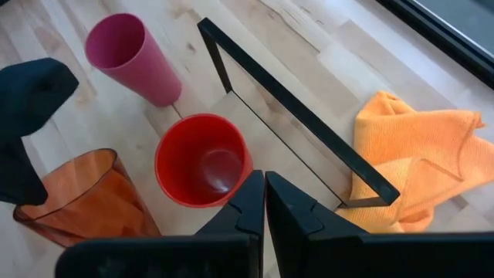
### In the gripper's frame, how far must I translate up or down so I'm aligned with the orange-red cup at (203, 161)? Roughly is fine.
Move the gripper 8cm down.

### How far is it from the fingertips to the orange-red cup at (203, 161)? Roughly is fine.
approx 21cm

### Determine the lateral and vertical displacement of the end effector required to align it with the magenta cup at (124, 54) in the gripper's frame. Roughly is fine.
Shift 17cm left and 4cm up.

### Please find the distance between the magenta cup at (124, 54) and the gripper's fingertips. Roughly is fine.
Around 32cm to the magenta cup at (124, 54).

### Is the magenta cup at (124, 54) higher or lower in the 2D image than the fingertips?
In the 2D image, the magenta cup at (124, 54) appears higher than the fingertips.

